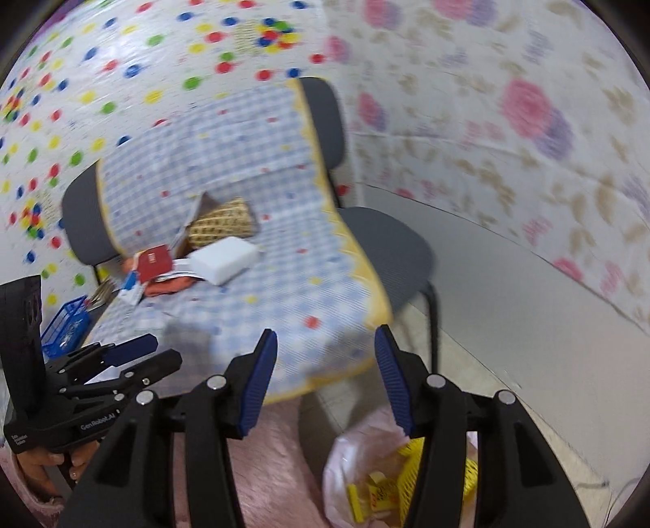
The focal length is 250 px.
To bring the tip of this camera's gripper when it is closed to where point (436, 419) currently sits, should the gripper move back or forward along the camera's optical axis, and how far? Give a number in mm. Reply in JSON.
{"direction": "back", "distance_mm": 72}

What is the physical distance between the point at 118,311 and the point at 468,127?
2.688 ft

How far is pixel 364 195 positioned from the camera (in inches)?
35.24

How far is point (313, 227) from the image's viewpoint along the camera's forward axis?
502mm

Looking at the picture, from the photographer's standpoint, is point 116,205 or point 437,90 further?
point 116,205

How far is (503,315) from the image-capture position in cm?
49.5

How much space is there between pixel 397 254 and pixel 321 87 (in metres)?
0.46

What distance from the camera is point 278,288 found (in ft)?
1.11

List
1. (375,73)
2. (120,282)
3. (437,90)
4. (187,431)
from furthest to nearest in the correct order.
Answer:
(120,282)
(375,73)
(437,90)
(187,431)

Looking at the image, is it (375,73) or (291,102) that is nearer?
(291,102)

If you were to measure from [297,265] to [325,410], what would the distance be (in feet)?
1.55

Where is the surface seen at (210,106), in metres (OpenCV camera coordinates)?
(-0.275, -0.404, 0.457)

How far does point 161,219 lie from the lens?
1.643 feet

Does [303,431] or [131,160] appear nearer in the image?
[131,160]

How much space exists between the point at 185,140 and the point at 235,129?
12.4 cm

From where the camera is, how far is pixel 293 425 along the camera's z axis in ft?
1.28

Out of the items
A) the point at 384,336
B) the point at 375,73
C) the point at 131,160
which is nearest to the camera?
the point at 384,336

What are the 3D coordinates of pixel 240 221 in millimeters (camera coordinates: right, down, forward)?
(-172, -109, 488)

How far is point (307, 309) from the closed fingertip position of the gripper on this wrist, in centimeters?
16.7

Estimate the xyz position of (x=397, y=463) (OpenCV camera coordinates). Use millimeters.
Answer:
(124, 322, 324)

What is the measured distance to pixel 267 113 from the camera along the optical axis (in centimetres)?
48.2

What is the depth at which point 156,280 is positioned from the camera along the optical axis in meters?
0.35

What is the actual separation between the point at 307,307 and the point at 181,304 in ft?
0.65

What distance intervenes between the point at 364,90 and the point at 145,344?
2.636ft

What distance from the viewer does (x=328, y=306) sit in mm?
294

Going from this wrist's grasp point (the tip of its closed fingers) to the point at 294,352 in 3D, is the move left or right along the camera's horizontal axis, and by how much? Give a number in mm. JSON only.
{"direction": "left", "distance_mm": 35}

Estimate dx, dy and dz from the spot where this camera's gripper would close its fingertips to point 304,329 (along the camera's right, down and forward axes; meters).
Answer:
(-0.023, 0.026, 0.151)
